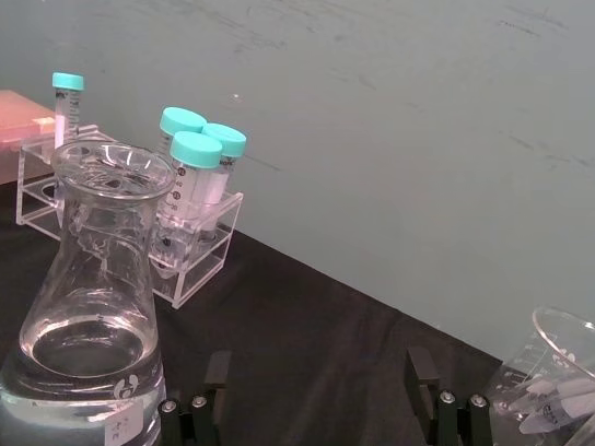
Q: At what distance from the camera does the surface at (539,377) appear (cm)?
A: The camera is 29.9 cm from the surface at (539,377).
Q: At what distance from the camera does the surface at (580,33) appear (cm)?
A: The camera is 52.5 cm from the surface at (580,33).
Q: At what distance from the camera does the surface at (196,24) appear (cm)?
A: The camera is 67.3 cm from the surface at (196,24).
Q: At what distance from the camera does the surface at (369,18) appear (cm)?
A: The camera is 59.1 cm from the surface at (369,18).
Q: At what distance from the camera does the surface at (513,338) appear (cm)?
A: The camera is 69.7 cm from the surface at (513,338).
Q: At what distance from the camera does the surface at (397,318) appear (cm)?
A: The camera is 40.5 cm from the surface at (397,318).
